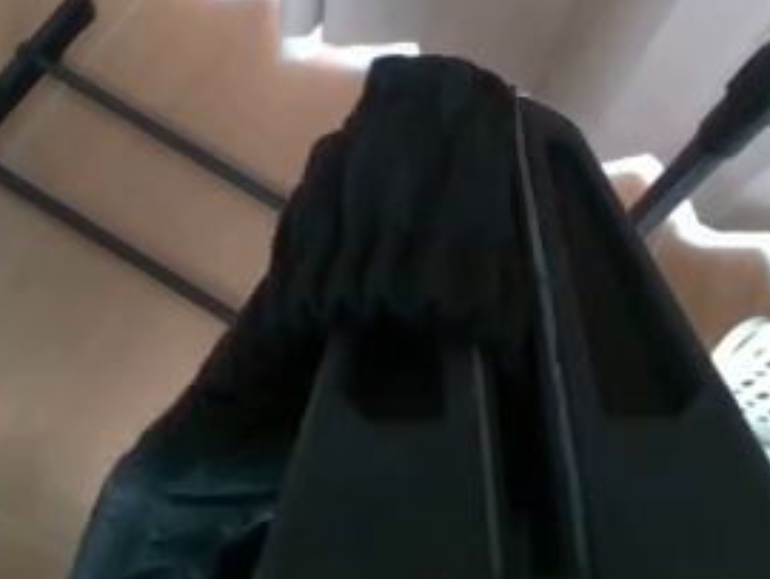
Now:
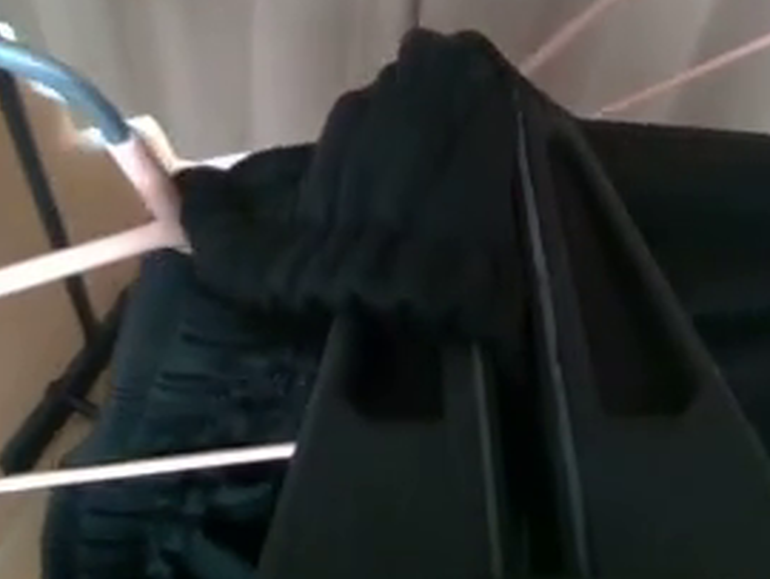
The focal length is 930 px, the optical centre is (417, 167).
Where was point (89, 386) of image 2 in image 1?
out of view
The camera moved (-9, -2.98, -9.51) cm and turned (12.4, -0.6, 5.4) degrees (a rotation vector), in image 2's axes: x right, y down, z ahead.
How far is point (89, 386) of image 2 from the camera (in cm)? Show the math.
In image 1: out of view, so can't triangulate
Estimated depth ≈ 132.5 cm
